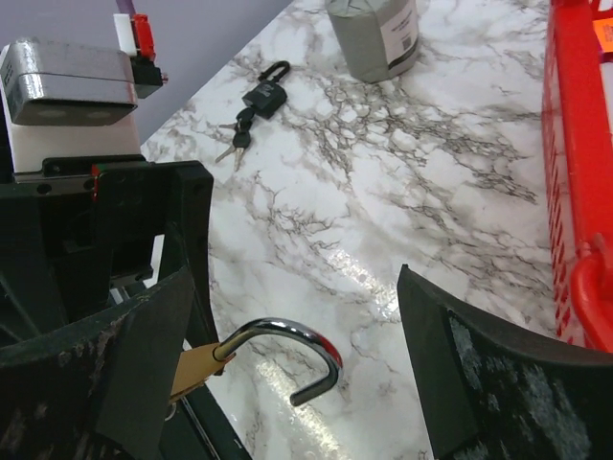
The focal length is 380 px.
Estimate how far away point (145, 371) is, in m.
0.107
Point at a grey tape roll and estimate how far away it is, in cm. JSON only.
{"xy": [377, 31], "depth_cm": 44.2}
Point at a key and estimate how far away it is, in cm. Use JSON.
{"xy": [241, 139], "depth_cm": 55.2}
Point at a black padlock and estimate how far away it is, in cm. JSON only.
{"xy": [269, 96], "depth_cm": 54.9}
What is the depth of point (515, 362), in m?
0.064
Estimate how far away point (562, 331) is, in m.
0.282
